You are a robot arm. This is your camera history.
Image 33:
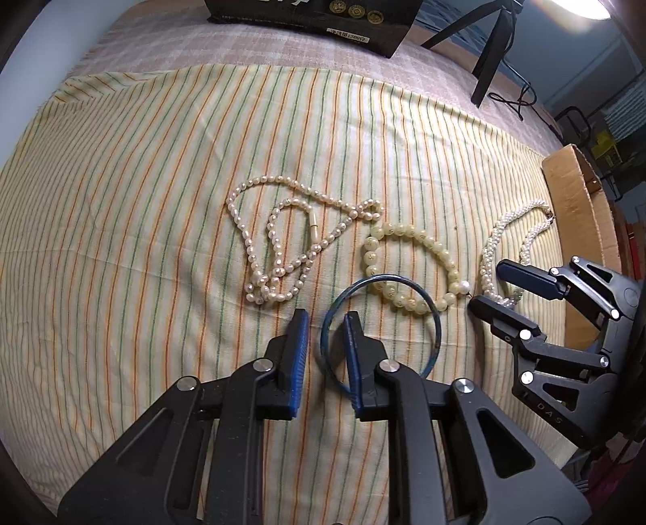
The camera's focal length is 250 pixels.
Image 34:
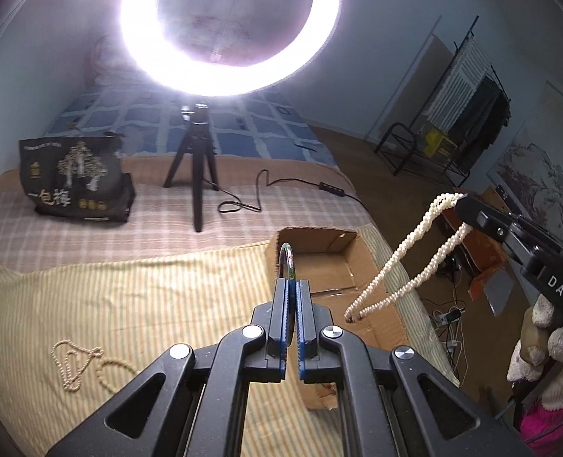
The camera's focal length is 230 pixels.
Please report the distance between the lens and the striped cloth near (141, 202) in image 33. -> 110 mm from the camera.
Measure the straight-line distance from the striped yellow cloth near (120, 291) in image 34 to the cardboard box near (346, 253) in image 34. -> I'd say 386 mm.
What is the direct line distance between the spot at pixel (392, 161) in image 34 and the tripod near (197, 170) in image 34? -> It comes to 2029 mm.
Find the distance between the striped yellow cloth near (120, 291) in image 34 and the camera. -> Looks like 257 mm.
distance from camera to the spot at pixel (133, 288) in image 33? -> The camera is 100 mm from the spot at pixel (133, 288) in image 33.
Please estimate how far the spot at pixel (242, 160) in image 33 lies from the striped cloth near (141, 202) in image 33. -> Somewhere around 64 mm.
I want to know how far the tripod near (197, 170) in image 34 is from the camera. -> The tripod near (197, 170) in image 34 sits about 332 mm away.
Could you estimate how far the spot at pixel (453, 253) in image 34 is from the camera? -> Around 1045 mm.
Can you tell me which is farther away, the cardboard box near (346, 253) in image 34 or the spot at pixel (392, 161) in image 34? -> The spot at pixel (392, 161) in image 34.
